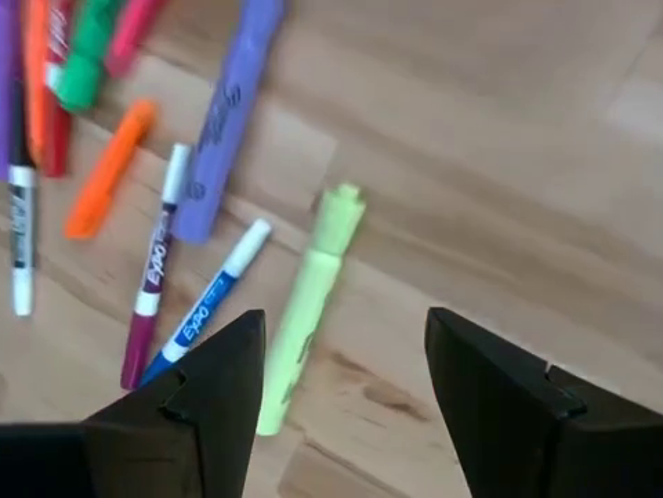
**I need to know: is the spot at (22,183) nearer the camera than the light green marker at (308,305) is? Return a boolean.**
false

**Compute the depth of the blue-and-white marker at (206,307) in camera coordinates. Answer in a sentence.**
The distance between the lens and the blue-and-white marker at (206,307) is 21.8 centimetres.

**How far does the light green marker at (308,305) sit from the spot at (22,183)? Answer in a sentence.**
The distance from the spot at (22,183) to the light green marker at (308,305) is 18.4 centimetres.

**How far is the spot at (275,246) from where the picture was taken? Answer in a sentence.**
From the viewpoint of this photo, the spot at (275,246) is 21.1 centimetres away.

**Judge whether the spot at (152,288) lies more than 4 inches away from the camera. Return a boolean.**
true

